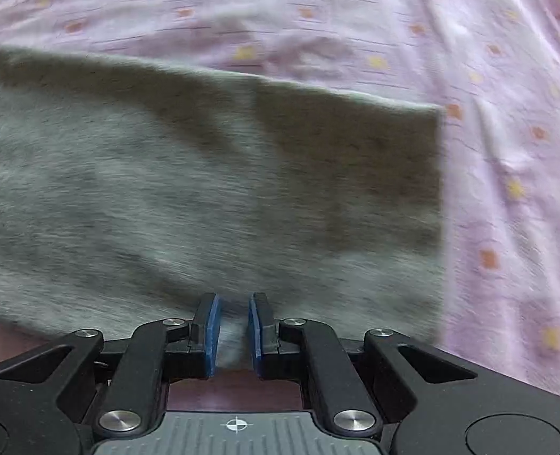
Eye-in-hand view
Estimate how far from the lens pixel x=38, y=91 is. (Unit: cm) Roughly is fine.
18 centimetres.
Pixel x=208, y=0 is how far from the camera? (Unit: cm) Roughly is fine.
23 centimetres.
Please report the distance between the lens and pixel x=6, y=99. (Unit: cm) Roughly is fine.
18 centimetres.
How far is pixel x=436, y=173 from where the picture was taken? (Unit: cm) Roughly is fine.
16 centimetres.
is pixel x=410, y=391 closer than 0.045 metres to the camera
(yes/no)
No.
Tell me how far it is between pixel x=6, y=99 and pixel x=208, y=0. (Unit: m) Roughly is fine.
0.15 metres.
